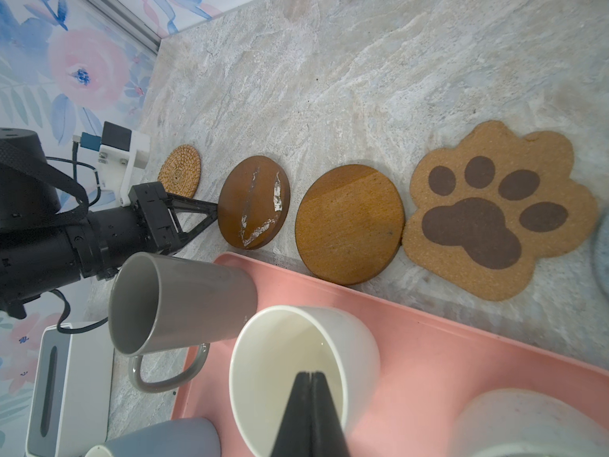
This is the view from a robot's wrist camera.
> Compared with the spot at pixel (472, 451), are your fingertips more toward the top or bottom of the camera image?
Top
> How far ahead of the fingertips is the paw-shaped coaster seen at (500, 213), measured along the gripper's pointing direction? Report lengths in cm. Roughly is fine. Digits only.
12
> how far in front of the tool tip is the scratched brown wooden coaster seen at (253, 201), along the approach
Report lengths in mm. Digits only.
240
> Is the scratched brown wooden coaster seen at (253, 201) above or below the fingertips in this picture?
Above
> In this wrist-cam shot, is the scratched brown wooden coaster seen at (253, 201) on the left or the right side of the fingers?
left
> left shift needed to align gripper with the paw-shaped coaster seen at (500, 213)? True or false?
False
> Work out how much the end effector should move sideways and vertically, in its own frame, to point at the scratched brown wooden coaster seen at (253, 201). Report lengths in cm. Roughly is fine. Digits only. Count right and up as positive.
(-6, -2)
